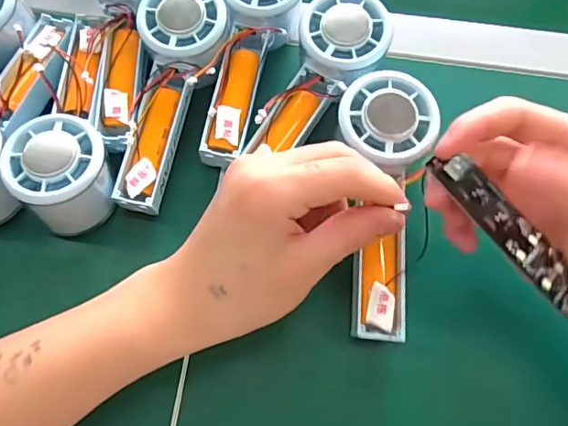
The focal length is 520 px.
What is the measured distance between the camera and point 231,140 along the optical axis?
0.33m

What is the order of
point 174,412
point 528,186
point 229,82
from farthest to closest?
point 229,82, point 174,412, point 528,186

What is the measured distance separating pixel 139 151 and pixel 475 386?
243 millimetres

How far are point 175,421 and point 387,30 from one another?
265 millimetres

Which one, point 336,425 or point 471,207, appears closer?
point 471,207

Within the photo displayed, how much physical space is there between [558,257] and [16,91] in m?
0.32

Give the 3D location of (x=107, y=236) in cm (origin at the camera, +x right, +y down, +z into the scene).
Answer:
(-11.6, 1.5, 33.5)

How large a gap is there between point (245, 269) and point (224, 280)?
1.4cm

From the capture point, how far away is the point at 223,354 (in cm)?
30.9

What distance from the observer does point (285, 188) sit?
23.8cm

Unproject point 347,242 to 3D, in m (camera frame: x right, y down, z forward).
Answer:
(0.029, 0.013, 0.255)

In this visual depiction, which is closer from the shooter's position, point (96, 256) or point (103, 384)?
point (103, 384)

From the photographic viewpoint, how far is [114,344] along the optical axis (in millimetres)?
257

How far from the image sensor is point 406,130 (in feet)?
0.99

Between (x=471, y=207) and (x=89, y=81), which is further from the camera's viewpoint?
(x=89, y=81)

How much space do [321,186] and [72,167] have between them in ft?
0.47

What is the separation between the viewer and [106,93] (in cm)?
32.5

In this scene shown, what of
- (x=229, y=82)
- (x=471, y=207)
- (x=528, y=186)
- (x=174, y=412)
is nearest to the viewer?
(x=528, y=186)

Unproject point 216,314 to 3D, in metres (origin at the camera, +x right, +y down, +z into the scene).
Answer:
(-0.033, 0.047, 0.253)

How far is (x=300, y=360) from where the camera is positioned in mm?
312

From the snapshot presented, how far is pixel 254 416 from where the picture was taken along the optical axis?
30.3 centimetres

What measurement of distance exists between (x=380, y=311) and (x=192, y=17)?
0.687ft

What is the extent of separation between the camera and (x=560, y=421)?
0.31 meters
